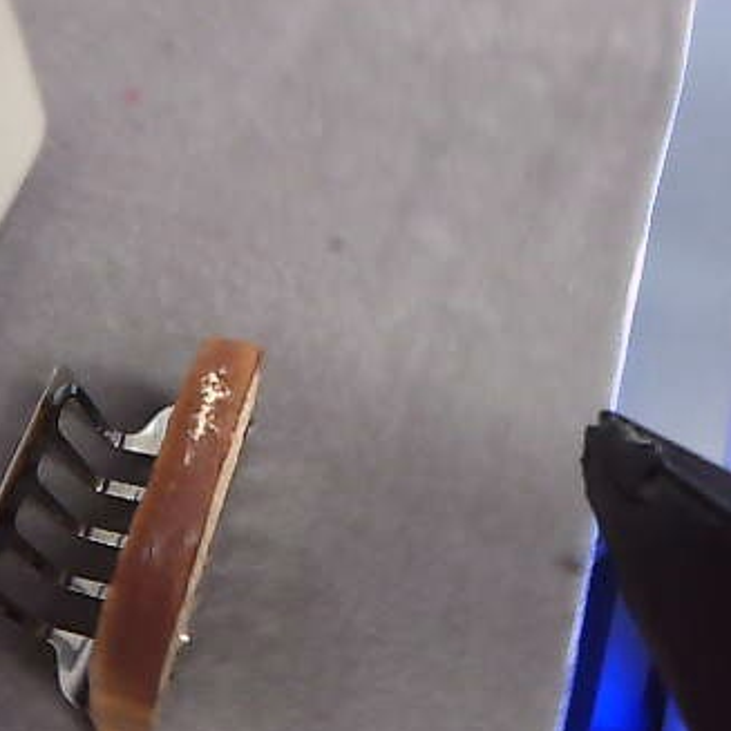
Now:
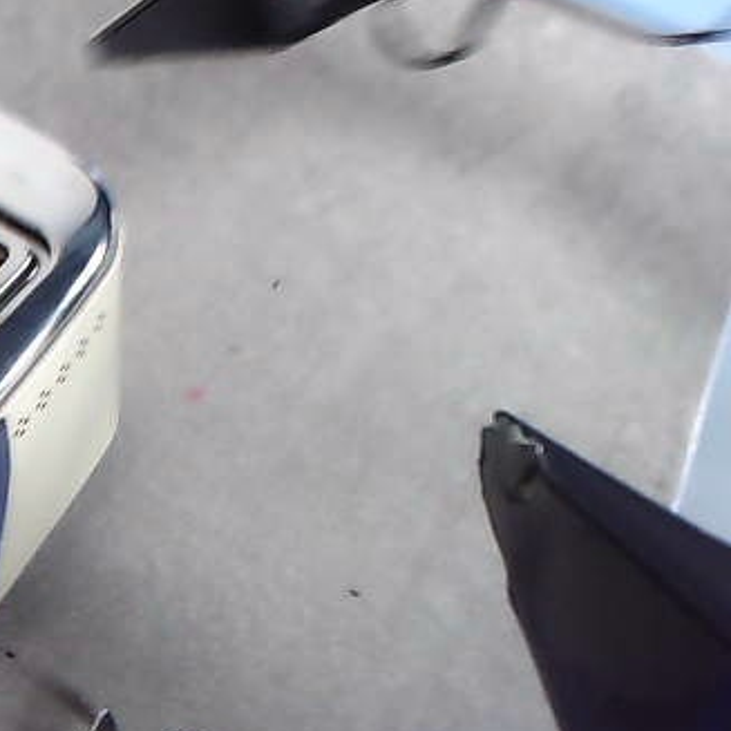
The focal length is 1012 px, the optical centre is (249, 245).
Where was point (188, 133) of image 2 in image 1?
out of view
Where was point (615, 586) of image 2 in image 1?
on the gripper
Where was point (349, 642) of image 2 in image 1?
[338, 292]
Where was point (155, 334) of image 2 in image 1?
[80, 49]
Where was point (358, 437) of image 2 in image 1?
[318, 102]
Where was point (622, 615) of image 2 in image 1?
on the gripper
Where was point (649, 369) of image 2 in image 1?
out of view
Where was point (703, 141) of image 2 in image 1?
out of view
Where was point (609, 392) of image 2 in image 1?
[586, 6]
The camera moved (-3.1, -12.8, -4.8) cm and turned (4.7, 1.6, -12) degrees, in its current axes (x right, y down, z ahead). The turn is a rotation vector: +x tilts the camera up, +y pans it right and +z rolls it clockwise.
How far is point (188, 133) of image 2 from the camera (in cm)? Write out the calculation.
Same point in image 1: out of view, so can't triangulate
Depth ≈ 68.0 cm
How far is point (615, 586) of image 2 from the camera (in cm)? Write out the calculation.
Same point in image 1: it moves with the camera, so can't triangulate
Depth ≈ 9.6 cm
